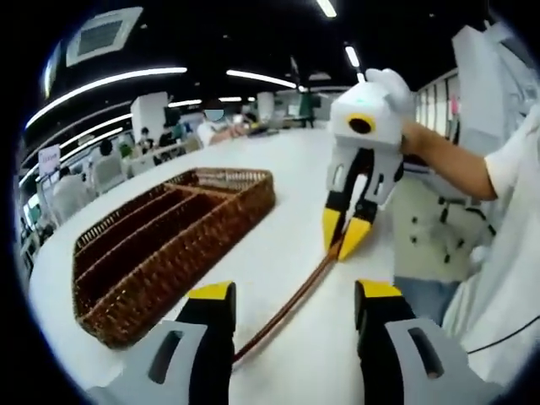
farther from camera (the woven brown basket at <245, 202> vs the utensil at <291, 304>): the woven brown basket
the surface at <286, 287> vs the surface at <210, 228> nearer camera: the surface at <286, 287>
depth to the surface at <148, 215>: 9.7 inches
measured distance the woven brown basket at <245, 202> to the utensil at <291, 304>: 5.8 inches
more distant of the surface at <154, 101> / the surface at <402, 141>: the surface at <154, 101>
